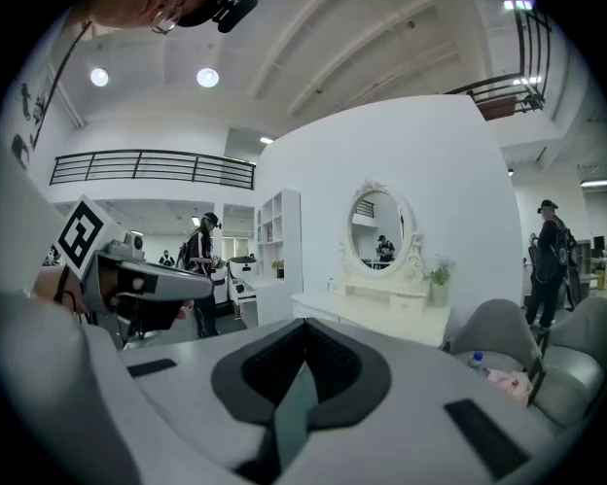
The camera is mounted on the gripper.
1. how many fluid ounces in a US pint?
16 fl oz
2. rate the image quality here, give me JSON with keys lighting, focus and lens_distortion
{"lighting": "bright indoor", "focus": "slightly soft", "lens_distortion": "strong fisheye"}
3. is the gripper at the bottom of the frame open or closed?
It looks closed or nearly closed, with the jaws meeting at the tip.
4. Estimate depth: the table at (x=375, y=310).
around 0.72m
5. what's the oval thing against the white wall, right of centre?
It's a mirror in an ornate white frame.
